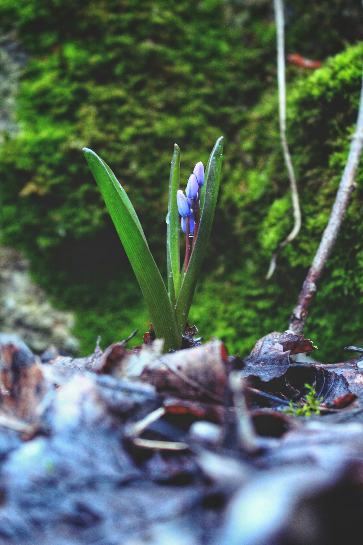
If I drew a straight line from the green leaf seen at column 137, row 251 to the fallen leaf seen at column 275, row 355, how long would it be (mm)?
82 millimeters

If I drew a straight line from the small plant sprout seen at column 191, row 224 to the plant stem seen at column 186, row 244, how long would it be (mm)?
12 millimeters

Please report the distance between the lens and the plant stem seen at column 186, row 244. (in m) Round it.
0.21 meters

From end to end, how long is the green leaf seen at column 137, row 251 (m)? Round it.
0.11 meters

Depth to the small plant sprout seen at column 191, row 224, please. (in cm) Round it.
21 centimeters

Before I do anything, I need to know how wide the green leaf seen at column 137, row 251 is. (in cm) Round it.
1 centimeter

